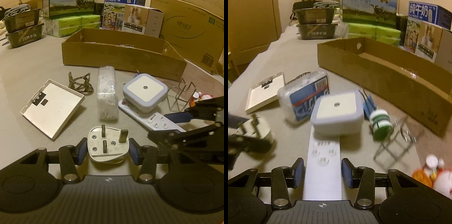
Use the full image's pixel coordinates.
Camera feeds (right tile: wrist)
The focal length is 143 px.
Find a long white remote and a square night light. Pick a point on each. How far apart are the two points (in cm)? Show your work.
Long white remote: pixel (324, 167), depth ≈ 13.3 cm
Square night light: pixel (338, 113), depth ≈ 14.8 cm
Gap in the image plane ≈ 5.5 cm
Depth gap = 14.8 − 13.3 = 1.5 cm
Total distance = √(gap in the image plane² + depth gap²) = √(5.5² + 1.5²) = 5.7 cm
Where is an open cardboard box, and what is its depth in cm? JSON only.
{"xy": [389, 77], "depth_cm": 21.9}
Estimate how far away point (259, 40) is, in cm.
151.8
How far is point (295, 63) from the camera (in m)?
0.387
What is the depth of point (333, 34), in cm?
61.1
